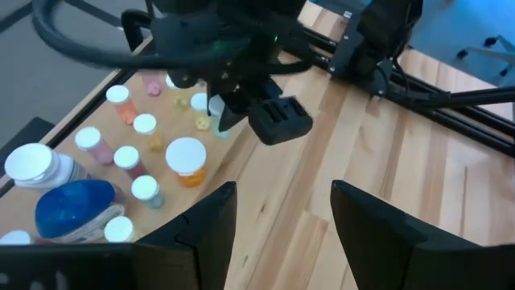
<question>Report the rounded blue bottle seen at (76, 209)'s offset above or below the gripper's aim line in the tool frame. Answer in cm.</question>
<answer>7.9 centimetres down</answer>
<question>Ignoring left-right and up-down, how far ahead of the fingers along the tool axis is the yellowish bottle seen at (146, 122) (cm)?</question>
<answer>21.1 centimetres</answer>
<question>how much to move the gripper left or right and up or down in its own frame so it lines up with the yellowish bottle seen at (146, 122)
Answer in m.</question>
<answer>0.150 metres to the left / 0.023 metres down</answer>
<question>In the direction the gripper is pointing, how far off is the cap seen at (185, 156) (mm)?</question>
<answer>181 millimetres</answer>
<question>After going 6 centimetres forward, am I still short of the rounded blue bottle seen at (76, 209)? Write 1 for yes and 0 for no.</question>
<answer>1</answer>
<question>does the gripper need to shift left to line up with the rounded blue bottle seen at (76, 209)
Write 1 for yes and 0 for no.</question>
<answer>1</answer>
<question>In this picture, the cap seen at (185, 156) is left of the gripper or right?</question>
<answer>left</answer>
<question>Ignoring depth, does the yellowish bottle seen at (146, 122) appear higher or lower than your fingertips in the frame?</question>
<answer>higher</answer>
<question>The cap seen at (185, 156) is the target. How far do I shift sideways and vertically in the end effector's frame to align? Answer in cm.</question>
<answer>9.6 centimetres to the left / 5.7 centimetres down</answer>
